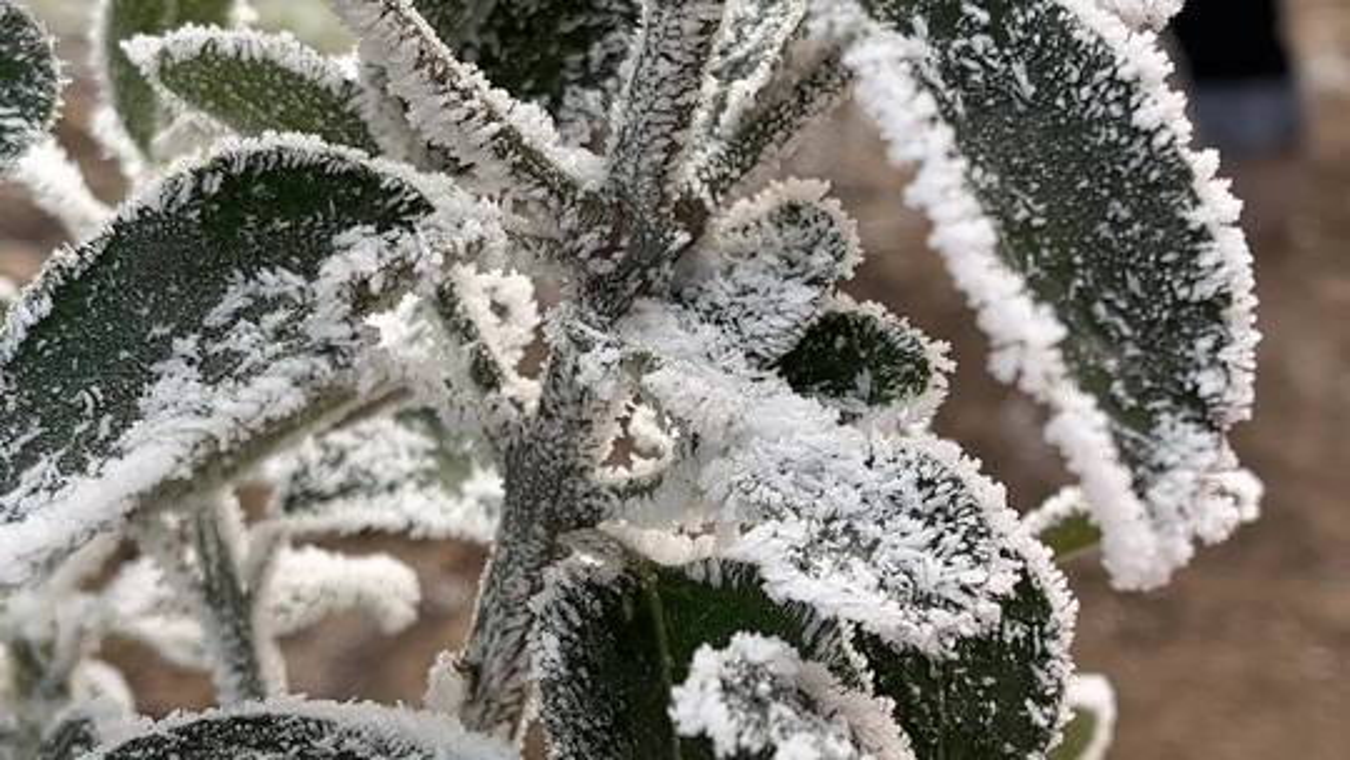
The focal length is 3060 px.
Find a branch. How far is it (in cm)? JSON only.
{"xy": [216, 593], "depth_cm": 28.6}
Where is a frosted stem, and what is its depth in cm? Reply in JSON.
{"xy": [531, 543], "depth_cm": 23.2}
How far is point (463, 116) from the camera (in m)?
0.208
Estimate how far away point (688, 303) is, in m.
0.219
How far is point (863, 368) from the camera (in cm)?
22.3
